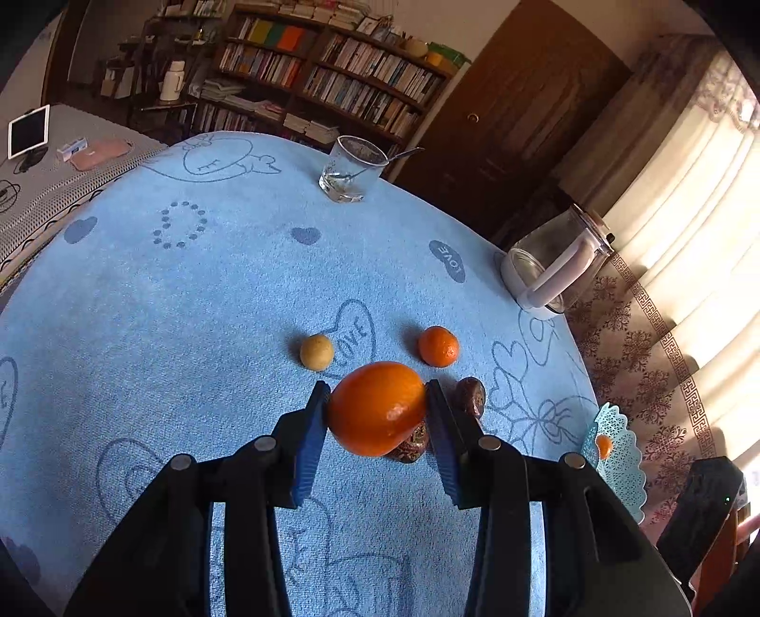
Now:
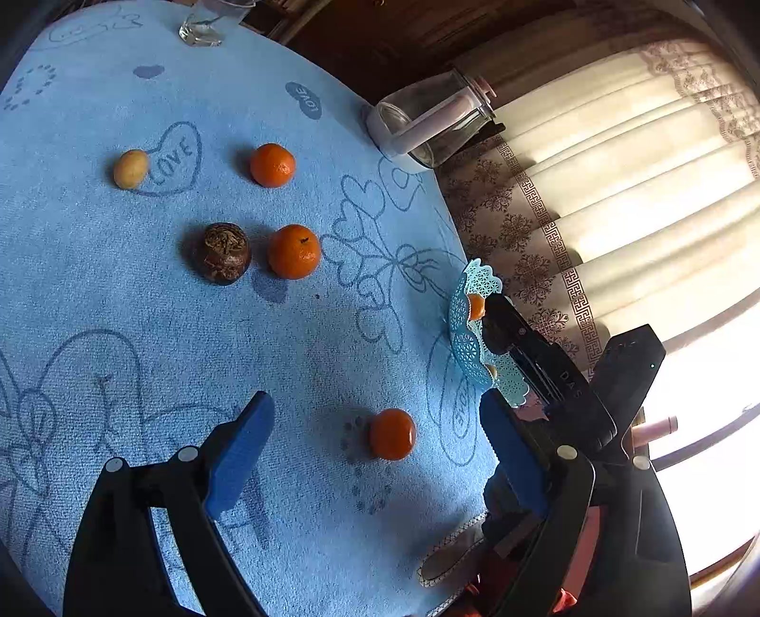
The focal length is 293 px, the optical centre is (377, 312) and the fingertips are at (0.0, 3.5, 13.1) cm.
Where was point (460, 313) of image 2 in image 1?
[591, 456]
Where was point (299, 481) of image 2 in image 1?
[443, 608]
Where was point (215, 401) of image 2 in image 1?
[390, 551]
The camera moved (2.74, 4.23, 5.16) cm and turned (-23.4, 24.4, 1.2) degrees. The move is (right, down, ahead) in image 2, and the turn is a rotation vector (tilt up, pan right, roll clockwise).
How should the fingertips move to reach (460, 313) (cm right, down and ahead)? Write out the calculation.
Match in image 1: (591, 456)
Lens distortion: too large to triangulate
Depth ≈ 31.9 cm
Right of the camera ≈ 9.4 cm
Down from the camera ≈ 0.0 cm
Offset = (right, down, depth) - fingertips = (9.4, 0.0, 31.9) - (0.0, 3.5, 13.1) = (9.4, -3.5, 18.8) cm
Would closing now pinch that exact spot? no
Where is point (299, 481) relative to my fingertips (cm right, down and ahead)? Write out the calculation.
Match in image 1: (443, 608)
Lens distortion: too large to triangulate
Depth ≈ 15.6 cm
Right of the camera ≈ -4.8 cm
Down from the camera ≈ 10.6 cm
Offset = (right, down, depth) - fingertips = (-4.8, 10.6, 15.6) - (0.0, 3.5, 13.1) = (-4.8, 7.1, 2.5) cm
Would closing now pinch that exact spot? no
